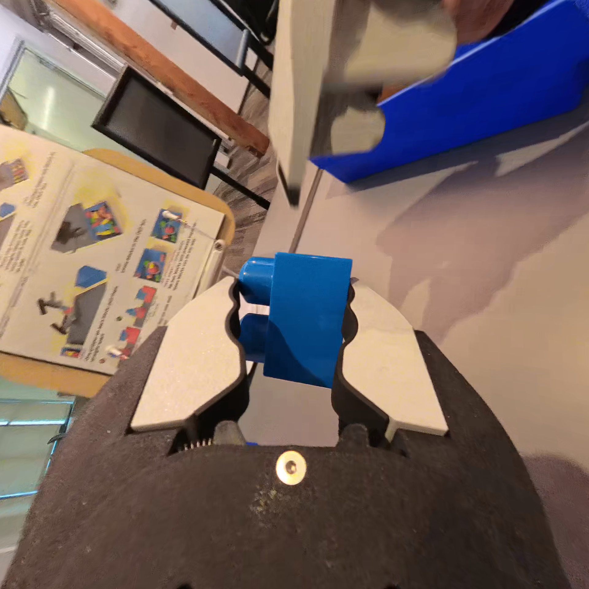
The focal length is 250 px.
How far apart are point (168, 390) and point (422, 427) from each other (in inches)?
2.63

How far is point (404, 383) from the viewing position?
0.072m

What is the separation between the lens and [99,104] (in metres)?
3.101

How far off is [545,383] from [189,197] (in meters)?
0.452

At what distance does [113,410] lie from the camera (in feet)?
0.206

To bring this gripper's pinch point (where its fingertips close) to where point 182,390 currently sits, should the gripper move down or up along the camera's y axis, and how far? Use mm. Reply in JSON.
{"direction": "down", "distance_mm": 34}

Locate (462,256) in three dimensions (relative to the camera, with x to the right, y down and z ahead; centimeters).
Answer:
(16.5, -3.7, 24.3)

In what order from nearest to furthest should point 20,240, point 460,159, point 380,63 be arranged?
point 380,63
point 460,159
point 20,240

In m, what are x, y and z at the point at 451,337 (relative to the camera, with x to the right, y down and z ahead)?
(0.145, 0.040, 0.228)

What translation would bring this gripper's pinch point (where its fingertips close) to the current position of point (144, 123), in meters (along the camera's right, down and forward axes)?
(-0.446, -0.499, 0.589)

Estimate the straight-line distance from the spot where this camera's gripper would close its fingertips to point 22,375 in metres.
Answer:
0.422

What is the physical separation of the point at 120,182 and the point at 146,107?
592 millimetres

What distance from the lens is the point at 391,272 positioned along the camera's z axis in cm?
29.7

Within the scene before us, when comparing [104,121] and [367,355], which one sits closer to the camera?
[367,355]

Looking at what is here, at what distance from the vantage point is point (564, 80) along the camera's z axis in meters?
0.189

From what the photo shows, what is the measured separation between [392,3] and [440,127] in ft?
0.774

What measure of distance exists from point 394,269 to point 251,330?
226 mm

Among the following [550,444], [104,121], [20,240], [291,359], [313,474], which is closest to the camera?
[313,474]

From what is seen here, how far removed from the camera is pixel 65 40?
10.093 feet

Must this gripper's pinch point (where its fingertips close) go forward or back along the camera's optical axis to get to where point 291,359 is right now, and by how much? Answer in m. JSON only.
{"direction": "back", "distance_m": 0.022}

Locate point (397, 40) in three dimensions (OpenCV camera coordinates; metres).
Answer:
(0.033, -0.081, 0.079)

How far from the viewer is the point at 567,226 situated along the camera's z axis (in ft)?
0.629

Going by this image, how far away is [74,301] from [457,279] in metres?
0.473

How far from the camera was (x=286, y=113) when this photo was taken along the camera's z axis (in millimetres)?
82

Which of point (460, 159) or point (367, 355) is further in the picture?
point (460, 159)

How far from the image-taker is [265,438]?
0.373m

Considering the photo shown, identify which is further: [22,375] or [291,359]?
[22,375]
